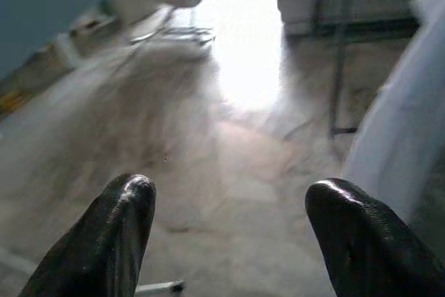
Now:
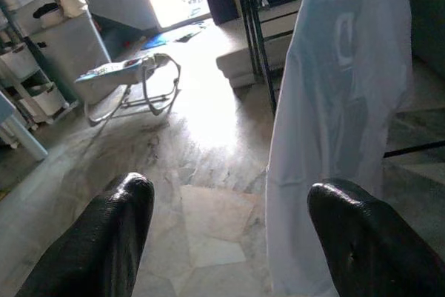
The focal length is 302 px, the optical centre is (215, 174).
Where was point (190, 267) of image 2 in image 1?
[220, 197]
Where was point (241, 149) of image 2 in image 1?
[284, 98]
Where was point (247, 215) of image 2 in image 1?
[283, 161]
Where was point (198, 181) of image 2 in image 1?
[236, 119]
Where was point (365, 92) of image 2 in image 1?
out of view
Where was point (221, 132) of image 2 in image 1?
[266, 77]
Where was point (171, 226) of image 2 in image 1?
[204, 156]
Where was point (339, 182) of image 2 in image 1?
on the gripper
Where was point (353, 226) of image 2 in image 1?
on the gripper
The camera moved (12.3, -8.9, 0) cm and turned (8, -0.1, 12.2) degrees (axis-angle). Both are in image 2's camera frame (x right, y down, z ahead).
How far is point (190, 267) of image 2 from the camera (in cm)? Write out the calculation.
Match in image 1: (220, 197)
Lens distortion: small
Without the rotation = (220, 197) rotated by (-8, 0.1, -12.2) degrees = (230, 238)
Parallax in x = 230 - 190 = 40 px
Pixels from centre = 230 - 215 = 15 px
Depth = (focal length * move right - pixels from centre * move ahead) / parallax = (302 * 12.3 - 15 * 0) / 40 = (3714.6 - 0) / 40 = 3714.6 / 40 = 92.9 cm
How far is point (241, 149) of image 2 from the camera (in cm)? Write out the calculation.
Match in image 1: (284, 98)
Lens distortion: small
Without the rotation = (284, 98) rotated by (-8, 0.1, -12.2) degrees = (270, 129)
Parallax in x = 270 - 241 = 29 px
Pixels from centre = 270 - 215 = 55 px
Depth = (focal length * move right - pixels from centre * move ahead) / parallax = (302 * 12.3 - 55 * 0) / 29 = (3714.6 - 0) / 29 = 3714.6 / 29 = 128.1 cm
